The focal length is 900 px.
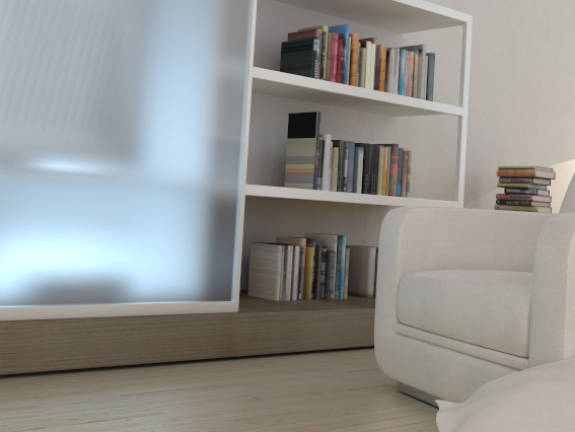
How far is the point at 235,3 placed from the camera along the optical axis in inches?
124

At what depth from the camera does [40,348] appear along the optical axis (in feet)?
8.79

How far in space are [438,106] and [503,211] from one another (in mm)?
1430

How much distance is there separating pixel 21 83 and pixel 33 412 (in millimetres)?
974

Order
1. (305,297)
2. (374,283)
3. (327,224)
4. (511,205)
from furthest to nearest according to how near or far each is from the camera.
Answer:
(511,205) → (327,224) → (374,283) → (305,297)

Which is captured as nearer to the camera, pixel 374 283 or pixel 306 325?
pixel 306 325

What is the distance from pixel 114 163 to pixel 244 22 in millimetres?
743

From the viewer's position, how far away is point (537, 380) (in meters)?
2.00

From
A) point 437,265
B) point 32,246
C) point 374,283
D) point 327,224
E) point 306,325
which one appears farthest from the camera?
point 327,224

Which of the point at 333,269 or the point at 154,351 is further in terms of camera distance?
the point at 333,269

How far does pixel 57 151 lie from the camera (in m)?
2.72

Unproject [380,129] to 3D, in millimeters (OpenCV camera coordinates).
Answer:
(488, -455, 4707)

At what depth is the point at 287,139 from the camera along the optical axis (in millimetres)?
3989

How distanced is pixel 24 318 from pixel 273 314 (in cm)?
96

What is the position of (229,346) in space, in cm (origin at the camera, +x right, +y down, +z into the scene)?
(-20, 45, 317)

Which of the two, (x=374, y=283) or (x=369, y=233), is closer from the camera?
(x=374, y=283)

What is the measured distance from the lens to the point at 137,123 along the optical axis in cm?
290

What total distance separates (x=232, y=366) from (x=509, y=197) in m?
2.48

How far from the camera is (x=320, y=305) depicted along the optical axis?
364 cm

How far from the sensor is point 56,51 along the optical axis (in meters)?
2.70

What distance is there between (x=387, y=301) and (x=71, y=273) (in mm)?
986

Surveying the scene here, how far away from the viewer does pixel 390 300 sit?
282cm

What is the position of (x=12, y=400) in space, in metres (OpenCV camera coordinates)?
(-0.72, 0.48, 2.35)
